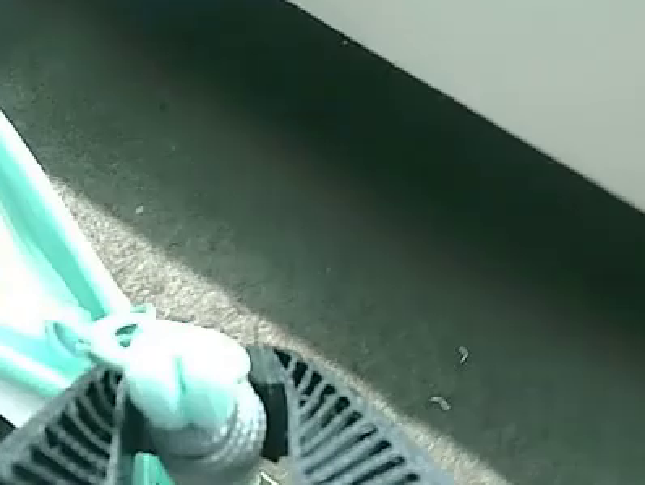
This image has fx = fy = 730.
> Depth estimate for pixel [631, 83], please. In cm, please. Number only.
41.4
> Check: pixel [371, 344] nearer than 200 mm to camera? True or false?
false
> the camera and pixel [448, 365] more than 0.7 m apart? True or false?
false
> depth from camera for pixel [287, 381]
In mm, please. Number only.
120
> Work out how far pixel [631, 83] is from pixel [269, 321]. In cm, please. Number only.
23.0
